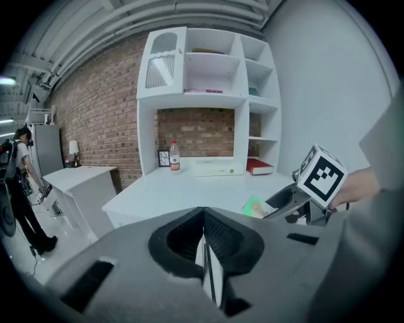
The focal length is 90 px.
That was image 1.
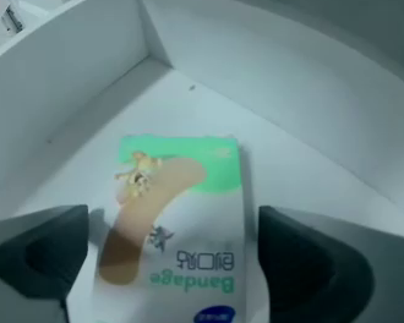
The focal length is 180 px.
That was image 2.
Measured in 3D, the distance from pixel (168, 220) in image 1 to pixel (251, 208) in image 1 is 185 mm.
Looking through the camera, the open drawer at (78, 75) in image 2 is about 103 mm away.
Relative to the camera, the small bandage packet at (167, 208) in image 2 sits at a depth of 86 mm.
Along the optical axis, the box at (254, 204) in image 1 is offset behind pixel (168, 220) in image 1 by 118 mm.
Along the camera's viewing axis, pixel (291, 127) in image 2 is 126 mm out.
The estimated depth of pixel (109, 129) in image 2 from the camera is 129 mm.
